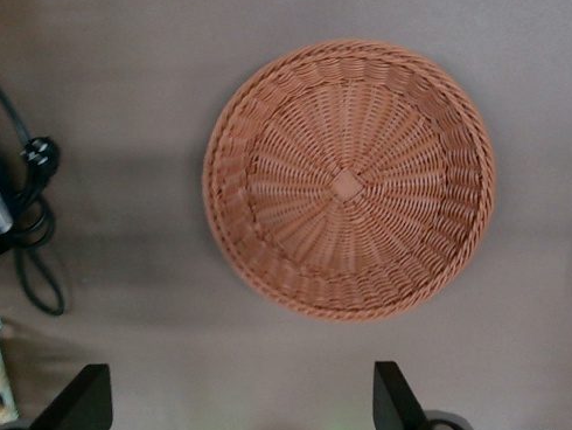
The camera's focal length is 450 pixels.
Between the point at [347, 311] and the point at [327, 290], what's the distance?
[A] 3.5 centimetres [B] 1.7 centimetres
A
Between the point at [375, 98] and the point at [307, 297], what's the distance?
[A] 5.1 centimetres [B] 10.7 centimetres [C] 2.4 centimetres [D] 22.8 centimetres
D
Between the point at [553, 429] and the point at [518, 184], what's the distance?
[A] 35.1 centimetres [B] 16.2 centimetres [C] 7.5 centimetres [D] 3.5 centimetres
A
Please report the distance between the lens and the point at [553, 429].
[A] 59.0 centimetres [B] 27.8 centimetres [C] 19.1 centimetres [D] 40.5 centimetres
A
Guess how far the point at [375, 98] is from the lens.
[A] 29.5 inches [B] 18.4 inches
B
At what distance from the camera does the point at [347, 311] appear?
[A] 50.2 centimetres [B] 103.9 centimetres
A
